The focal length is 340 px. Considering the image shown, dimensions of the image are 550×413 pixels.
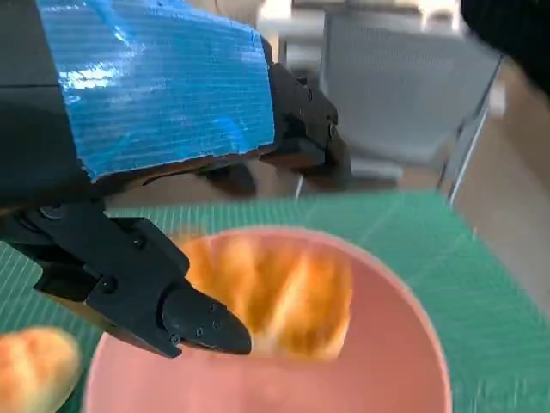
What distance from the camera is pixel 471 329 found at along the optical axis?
31.9 cm

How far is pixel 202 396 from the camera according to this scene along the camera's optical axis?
0.799 ft

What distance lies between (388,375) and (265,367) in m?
0.097

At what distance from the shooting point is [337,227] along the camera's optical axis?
16.84 inches

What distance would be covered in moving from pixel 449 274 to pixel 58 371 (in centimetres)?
37.7

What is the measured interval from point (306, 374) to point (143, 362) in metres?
0.127

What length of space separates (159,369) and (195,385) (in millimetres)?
37

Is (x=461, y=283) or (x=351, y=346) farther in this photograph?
(x=461, y=283)

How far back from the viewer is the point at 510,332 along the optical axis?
0.318 metres

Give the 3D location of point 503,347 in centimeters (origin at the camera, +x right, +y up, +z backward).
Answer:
(21.0, -12.7, -30.6)

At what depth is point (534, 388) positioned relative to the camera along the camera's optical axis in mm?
278

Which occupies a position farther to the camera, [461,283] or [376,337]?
[461,283]

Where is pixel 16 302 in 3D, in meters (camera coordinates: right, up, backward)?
(-0.248, -0.090, -0.322)

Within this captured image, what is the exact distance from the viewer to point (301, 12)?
3.154ft

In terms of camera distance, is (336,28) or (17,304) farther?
(336,28)

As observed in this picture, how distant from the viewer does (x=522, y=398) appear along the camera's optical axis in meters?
0.270

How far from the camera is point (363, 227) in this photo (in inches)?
16.93
